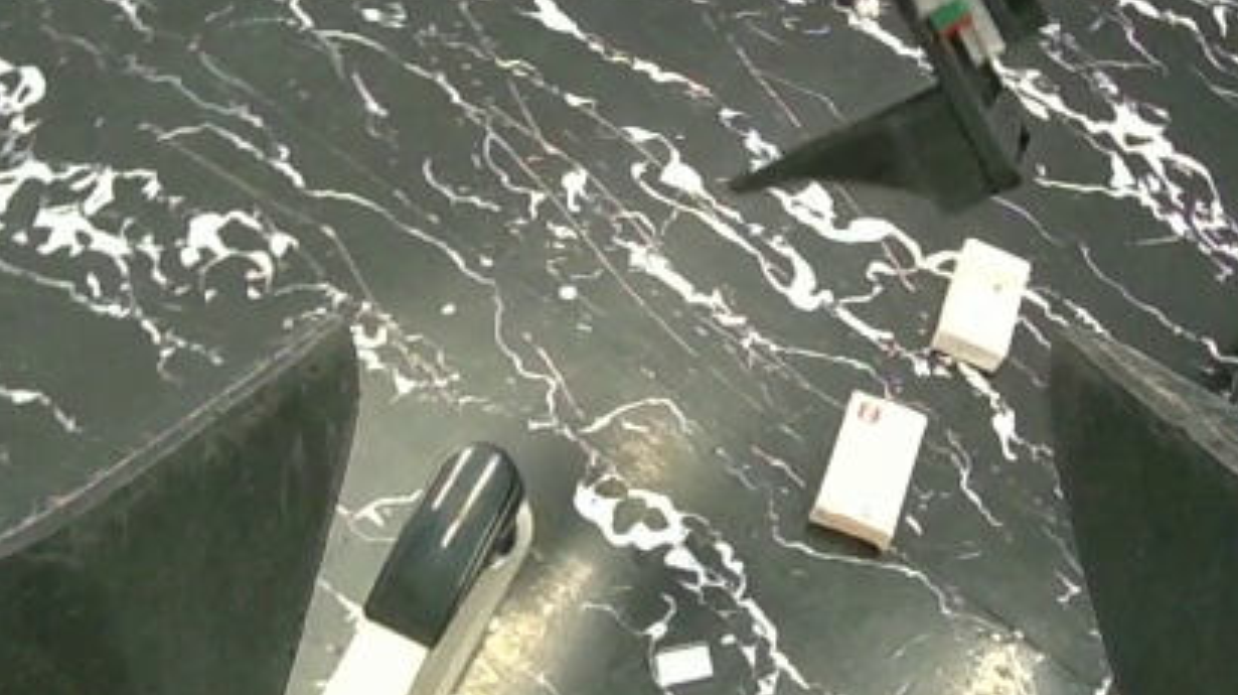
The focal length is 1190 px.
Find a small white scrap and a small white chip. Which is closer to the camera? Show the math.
Small white scrap: at (988, 276), depth ~ 52.2 cm
Small white chip: at (680, 666), depth ~ 41.3 cm
Comparison: 41.3 < 52.2
Closer to the camera: small white chip
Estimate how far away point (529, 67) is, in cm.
55.5
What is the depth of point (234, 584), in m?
0.11
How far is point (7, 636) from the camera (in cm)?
7.6
